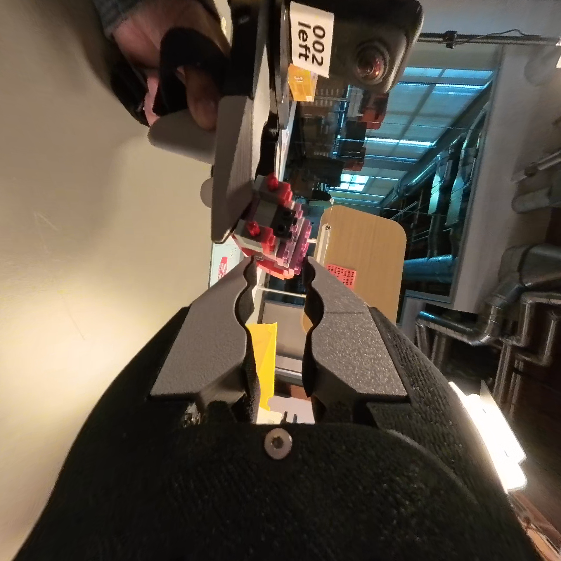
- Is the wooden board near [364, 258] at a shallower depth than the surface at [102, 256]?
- No.
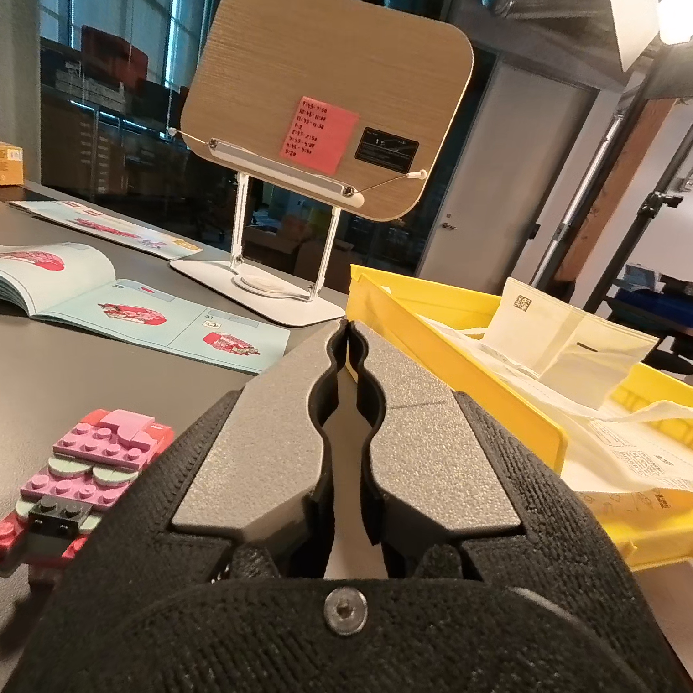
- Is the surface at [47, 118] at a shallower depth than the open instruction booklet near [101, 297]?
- No.
